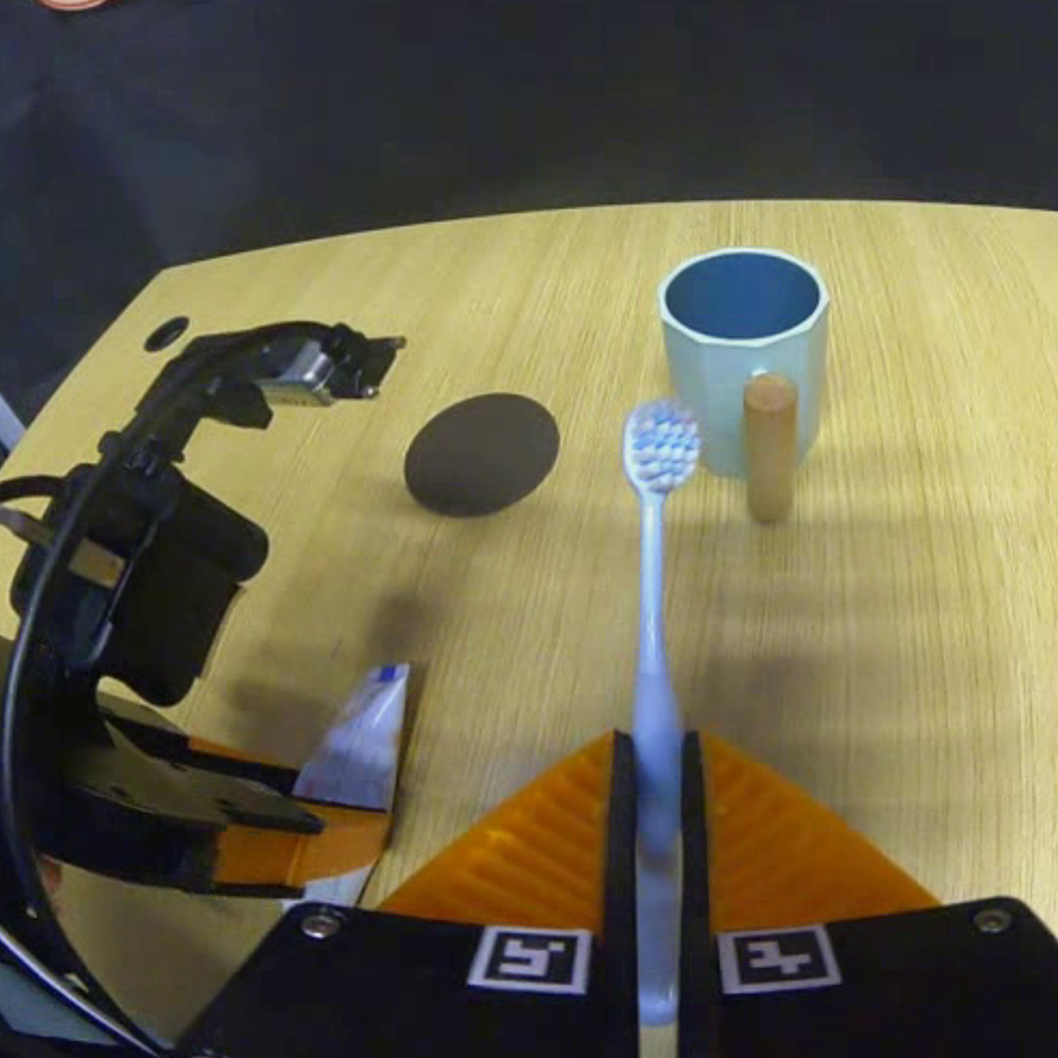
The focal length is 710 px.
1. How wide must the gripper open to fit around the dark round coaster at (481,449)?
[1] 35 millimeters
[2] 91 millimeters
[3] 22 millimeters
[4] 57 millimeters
2
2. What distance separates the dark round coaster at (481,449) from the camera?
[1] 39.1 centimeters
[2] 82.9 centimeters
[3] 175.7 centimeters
1
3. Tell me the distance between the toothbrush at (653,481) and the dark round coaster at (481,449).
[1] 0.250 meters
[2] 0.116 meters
1
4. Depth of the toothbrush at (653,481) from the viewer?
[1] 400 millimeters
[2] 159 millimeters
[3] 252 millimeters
2
